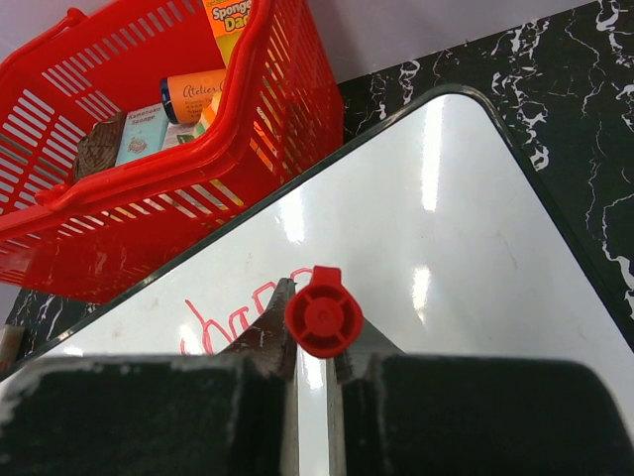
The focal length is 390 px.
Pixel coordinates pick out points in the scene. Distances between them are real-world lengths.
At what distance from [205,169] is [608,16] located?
476 millimetres

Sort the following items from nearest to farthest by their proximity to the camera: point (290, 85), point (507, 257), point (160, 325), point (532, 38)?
point (507, 257) < point (160, 325) < point (290, 85) < point (532, 38)

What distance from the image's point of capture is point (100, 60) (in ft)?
1.666

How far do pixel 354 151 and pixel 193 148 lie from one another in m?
0.088

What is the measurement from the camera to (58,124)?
56.2 cm

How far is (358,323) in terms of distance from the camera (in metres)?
0.083

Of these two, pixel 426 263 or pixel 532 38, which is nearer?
pixel 426 263

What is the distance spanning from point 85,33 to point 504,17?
0.515m

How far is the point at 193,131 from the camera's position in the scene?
0.451m

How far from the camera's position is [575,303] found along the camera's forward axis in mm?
181

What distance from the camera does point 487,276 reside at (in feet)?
0.625

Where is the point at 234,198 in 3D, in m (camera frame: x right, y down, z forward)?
(-0.062, -0.031, 0.277)

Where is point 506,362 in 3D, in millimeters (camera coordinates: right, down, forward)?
(19, 12, 40)

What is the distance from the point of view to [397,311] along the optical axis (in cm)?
20.7

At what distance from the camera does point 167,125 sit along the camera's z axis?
1.667ft

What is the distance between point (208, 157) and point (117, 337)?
12.9cm

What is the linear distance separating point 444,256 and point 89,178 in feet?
0.727

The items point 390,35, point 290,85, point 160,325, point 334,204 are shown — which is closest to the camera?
point 334,204

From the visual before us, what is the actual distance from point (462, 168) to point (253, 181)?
0.135m

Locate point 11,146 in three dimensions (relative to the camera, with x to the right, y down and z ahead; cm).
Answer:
(-40.6, -12.6, 50.2)

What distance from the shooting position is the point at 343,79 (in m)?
0.563

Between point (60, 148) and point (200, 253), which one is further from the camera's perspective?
point (60, 148)
